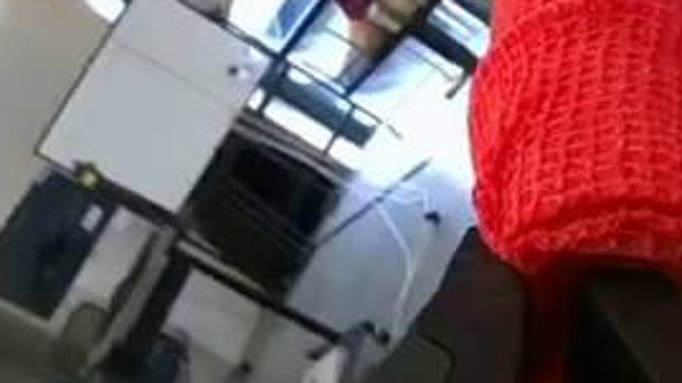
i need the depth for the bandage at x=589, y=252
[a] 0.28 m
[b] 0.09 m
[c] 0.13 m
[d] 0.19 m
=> [b] 0.09 m
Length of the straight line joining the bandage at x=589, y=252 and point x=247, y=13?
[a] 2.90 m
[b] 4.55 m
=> [b] 4.55 m
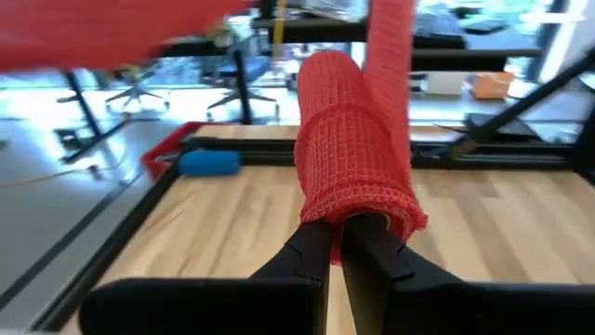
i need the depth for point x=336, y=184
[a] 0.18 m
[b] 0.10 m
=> [b] 0.10 m
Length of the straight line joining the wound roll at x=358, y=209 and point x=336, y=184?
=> 0.01 m
